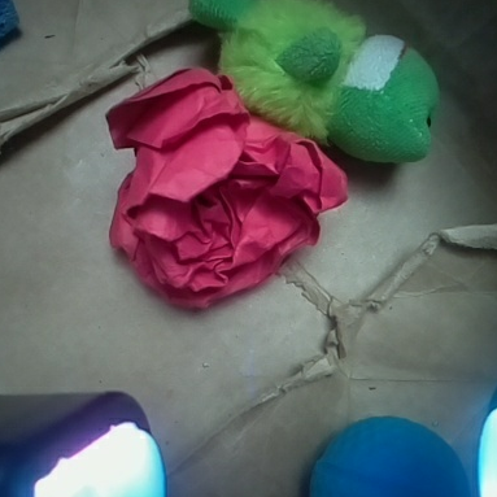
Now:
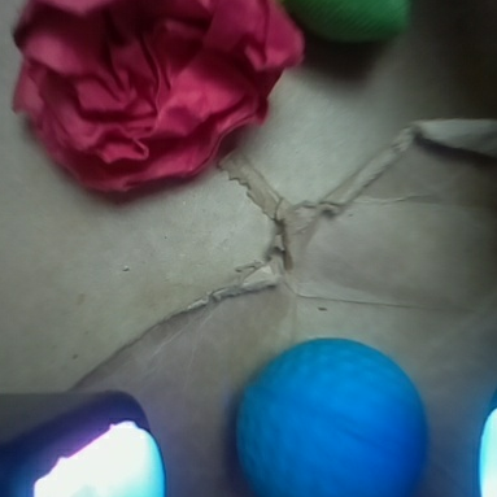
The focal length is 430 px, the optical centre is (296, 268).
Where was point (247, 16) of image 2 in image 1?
[305, 177]
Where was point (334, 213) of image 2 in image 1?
[377, 308]
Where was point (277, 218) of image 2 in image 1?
[329, 314]
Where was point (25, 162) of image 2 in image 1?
[118, 282]
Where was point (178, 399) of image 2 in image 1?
[257, 476]
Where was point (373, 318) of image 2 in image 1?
[416, 393]
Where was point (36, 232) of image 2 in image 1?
[131, 340]
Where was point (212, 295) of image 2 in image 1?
[281, 388]
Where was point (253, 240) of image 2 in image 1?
[310, 333]
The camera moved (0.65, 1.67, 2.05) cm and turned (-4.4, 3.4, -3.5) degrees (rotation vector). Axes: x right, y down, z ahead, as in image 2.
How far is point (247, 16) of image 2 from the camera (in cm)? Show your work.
In image 1: (305, 177)
Lens distortion: too large to triangulate
Depth by eye ≈ 7.2 cm
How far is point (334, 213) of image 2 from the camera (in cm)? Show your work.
In image 1: (377, 308)
Lens distortion: small
Corrected for the turn = (377, 308) rotated by (4.4, -3.4, 3.5) degrees = (349, 279)
Shift in y = 279 - 213 = 66 px
Pixels from centre = 279 - 268 = 11 px
Depth = (focal length * move down - pixels from centre * move ahead) / shift = (430 * 1.67 - 11 * 2.05) / 66 = (718.1 - 22.55) / 66 = 695.55 / 66 = 10.5 cm
